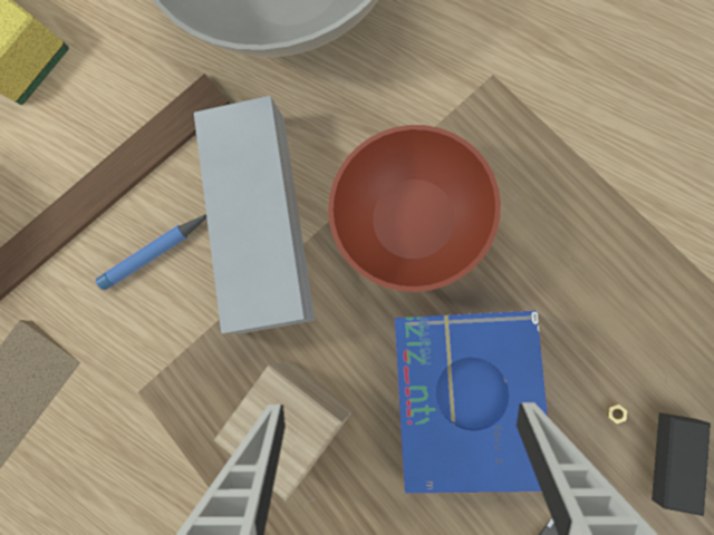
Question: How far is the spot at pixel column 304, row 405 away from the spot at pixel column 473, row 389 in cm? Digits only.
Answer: 9.9

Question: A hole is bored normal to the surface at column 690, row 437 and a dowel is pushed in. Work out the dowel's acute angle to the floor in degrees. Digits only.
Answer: 90

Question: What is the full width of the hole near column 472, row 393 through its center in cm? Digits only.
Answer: 4.1

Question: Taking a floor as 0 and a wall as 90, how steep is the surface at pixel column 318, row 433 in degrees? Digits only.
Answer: 0

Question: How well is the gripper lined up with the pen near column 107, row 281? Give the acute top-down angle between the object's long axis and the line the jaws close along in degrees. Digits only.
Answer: 31

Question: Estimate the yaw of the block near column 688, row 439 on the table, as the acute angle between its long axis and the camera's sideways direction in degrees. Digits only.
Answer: 81

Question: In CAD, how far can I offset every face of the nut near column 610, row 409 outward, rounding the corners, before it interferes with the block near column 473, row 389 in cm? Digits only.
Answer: 4.0

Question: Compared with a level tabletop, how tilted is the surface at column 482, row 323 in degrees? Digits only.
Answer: 0

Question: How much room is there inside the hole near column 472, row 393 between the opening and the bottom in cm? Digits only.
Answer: 0.6

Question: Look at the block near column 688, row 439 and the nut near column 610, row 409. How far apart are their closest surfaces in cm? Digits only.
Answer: 1.9

